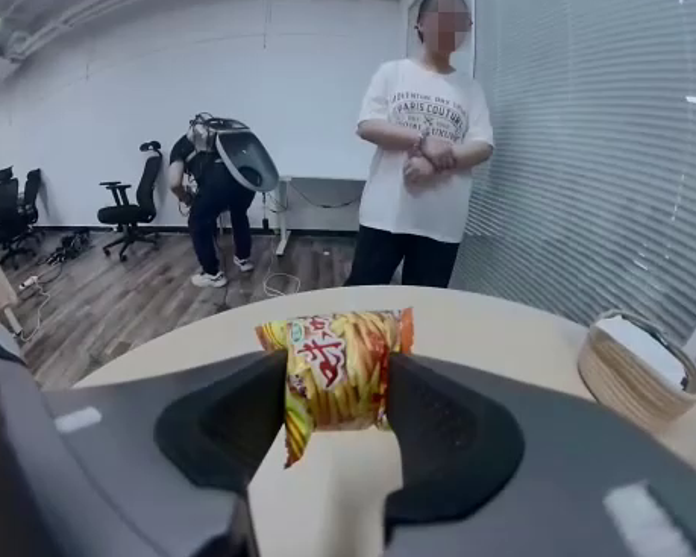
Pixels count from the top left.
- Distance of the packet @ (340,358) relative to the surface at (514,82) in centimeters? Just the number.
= 109.3
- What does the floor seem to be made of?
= The floor seems to be made of wood or wood-look planks.
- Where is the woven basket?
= The woven basket is on the round table, over on the right side.
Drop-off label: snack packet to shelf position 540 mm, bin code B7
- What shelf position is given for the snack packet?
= 540 mm
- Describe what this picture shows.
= A gripper holds a colourful snack packet over a pale round table, while one person in a white T-shirt stands behind it and another bends over near the far wall of an office-like room.
